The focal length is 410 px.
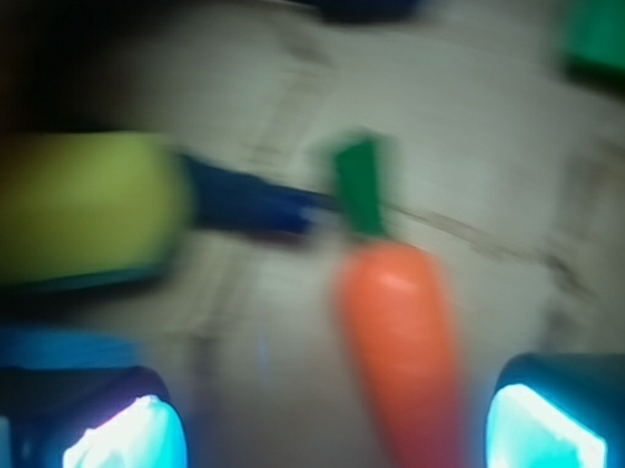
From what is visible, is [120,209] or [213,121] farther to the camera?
[213,121]

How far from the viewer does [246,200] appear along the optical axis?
0.111 m

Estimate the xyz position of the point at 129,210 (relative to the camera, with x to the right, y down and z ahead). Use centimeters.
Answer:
(-4.2, -0.5, 9.4)

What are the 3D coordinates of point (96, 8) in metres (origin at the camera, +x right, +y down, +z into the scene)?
(-0.073, -0.077, 0.135)

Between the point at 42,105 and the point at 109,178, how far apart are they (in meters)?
0.065

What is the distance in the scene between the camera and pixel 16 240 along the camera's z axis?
0.091 m

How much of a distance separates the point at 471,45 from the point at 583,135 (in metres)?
0.048

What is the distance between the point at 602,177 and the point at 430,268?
73 mm

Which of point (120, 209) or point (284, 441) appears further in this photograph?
point (284, 441)

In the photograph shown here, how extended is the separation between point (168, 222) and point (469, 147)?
0.096 metres

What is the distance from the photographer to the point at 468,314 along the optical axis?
126mm

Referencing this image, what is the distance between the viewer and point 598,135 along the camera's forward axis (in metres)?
0.132

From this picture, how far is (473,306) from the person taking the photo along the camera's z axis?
0.416 ft

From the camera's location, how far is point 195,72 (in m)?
0.135

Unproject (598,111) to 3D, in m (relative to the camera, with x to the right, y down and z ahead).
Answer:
(0.097, -0.042, 0.133)

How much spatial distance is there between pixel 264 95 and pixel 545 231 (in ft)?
0.332

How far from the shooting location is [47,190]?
0.091 metres

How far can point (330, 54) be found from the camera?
136 mm

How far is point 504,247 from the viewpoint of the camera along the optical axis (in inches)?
5.08

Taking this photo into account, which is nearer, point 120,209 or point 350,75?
point 120,209

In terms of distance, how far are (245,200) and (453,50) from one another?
0.088 m
